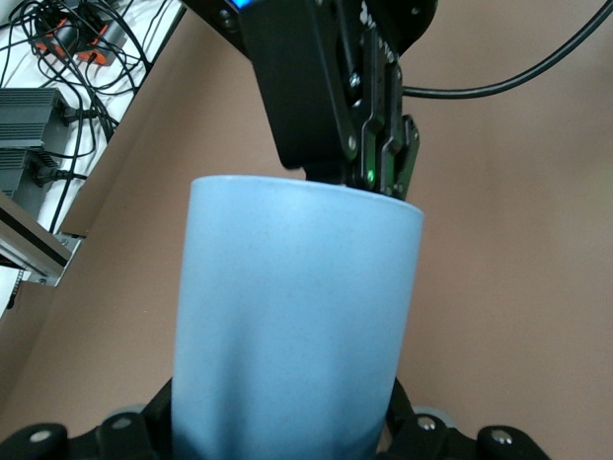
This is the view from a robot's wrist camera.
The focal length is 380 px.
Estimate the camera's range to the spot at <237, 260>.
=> 10 cm
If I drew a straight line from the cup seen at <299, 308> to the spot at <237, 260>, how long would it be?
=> 2 cm
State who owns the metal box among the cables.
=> I can't tell who owns it from the photo.
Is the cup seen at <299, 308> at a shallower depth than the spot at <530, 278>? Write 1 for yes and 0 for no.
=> 1
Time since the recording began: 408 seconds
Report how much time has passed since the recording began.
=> 408 seconds have passed since the recording began.
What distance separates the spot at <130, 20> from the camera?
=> 76 cm
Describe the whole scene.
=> A light blue cup is in front of the camera, with black gripper fingers on either side of it and another black robotic gripper reaching to its rim from above. Behind it is a plain brown surface. At the upper left, tangled black cables and grey boxes lie on a white surface near a metal rail.
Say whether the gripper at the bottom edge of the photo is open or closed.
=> The gripper is open, with its two black fingers spread to either side.
